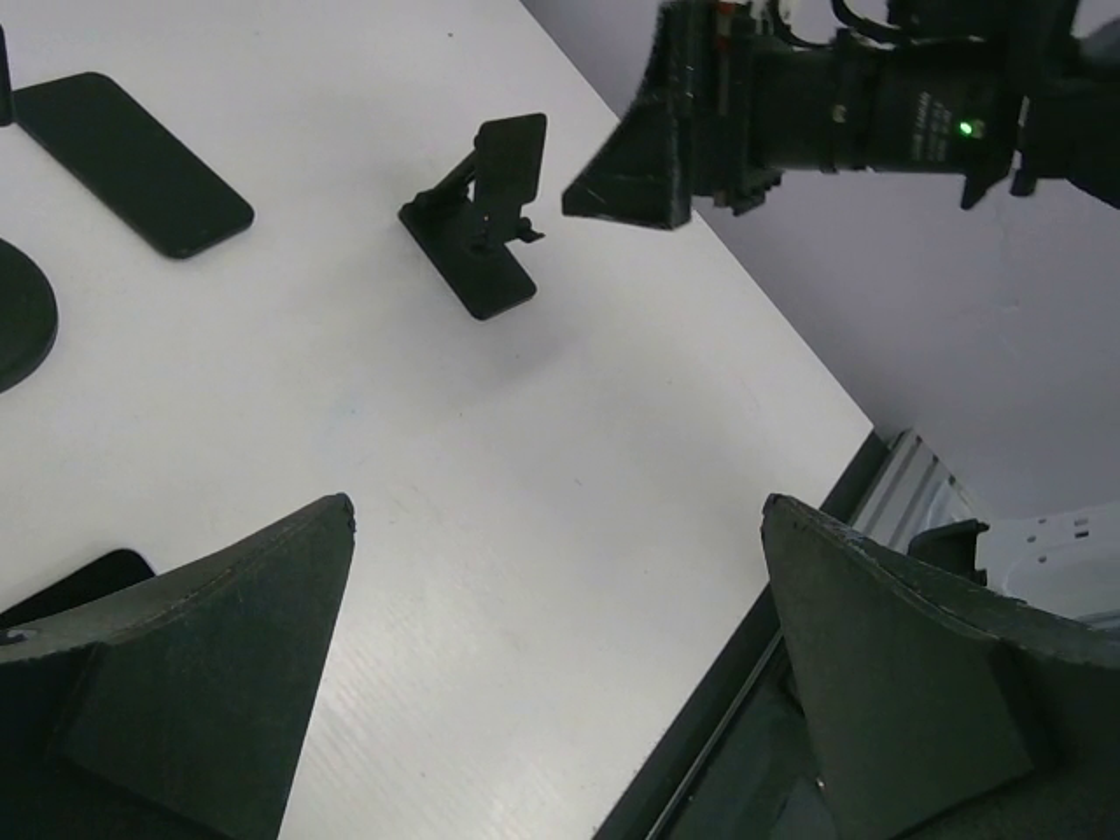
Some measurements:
[INFO] length estimate for the phone at [95, 130]: 145 mm
[INFO] the stand at [461, 231] observed depth: 563 mm
[INFO] sensor-to-phone at [95, 130] distance: 441 mm
